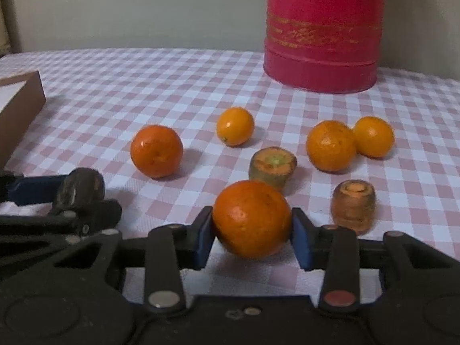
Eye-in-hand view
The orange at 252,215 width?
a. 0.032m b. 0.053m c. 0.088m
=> a
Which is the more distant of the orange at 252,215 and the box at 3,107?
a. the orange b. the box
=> b
